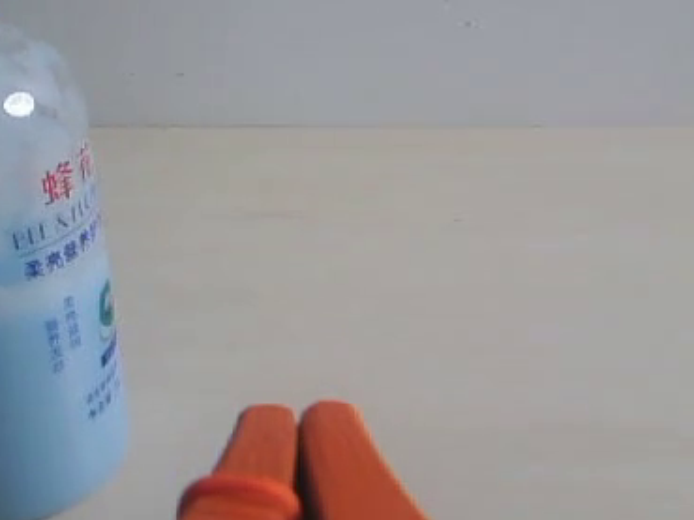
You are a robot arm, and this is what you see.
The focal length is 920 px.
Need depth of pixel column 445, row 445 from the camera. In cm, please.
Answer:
41 centimeters
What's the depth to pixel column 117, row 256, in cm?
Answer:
54 centimeters
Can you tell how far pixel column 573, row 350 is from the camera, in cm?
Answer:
47 centimeters
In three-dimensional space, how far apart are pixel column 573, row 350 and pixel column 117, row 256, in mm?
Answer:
262 millimeters
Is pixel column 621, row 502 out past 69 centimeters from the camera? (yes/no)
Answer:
no
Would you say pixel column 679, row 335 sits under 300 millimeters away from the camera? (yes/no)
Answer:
no
